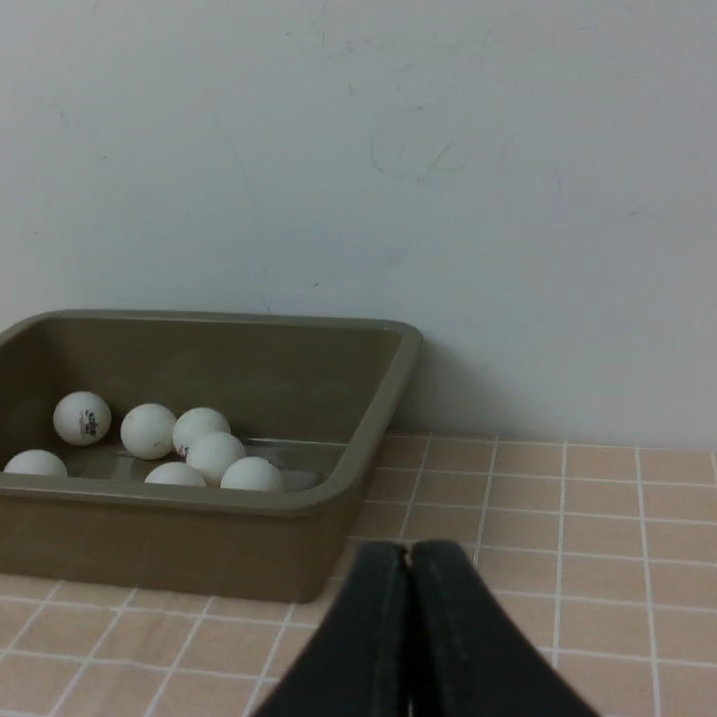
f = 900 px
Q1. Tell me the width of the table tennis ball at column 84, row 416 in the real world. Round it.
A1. About 4 cm, judging by the image.

